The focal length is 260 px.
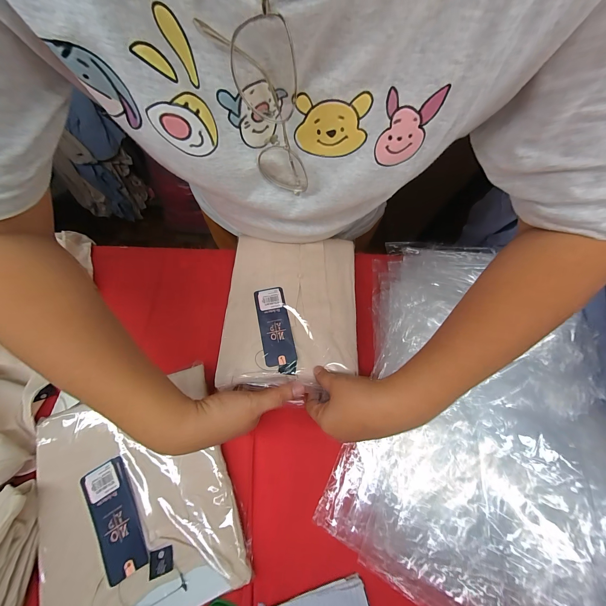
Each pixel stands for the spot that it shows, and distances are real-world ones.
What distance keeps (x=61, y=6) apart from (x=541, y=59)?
26.4cm

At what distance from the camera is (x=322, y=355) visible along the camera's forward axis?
38.5 centimetres

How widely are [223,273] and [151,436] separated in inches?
12.02

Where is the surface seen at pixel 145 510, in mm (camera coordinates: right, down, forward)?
(-188, 248, 309)

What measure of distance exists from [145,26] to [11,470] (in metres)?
0.472

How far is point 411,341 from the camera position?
1.308 ft

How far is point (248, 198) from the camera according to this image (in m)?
0.255

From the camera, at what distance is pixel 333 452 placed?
0.362m

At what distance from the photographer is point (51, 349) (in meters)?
0.203

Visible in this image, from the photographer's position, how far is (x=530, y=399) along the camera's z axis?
0.371 metres

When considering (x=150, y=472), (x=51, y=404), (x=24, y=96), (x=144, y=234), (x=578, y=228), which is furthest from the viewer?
(x=144, y=234)

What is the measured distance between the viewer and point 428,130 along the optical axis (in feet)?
0.623

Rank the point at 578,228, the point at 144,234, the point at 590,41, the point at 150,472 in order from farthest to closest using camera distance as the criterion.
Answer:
the point at 144,234, the point at 150,472, the point at 578,228, the point at 590,41

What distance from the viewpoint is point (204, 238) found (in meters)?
1.440

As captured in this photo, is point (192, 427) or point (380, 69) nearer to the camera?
point (380, 69)

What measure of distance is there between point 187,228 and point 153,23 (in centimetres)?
140.0

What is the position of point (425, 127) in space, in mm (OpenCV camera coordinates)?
(89, -128, 188)

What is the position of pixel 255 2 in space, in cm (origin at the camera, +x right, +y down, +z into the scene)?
(-2.4, -15.6, 13.4)

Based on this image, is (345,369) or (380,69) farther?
(345,369)

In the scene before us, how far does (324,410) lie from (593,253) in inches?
10.98

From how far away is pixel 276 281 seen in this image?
42.0 centimetres

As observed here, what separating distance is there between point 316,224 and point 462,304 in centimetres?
19.4

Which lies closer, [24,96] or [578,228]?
[24,96]
